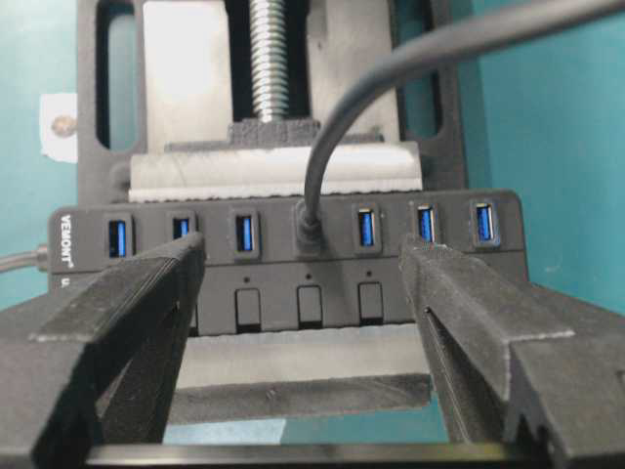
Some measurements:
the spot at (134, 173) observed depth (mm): 215
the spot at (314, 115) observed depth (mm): 247
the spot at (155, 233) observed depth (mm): 212
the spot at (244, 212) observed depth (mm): 213
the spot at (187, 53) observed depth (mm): 247
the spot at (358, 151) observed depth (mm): 221
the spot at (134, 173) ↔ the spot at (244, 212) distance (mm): 40
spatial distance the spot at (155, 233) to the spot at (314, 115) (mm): 79
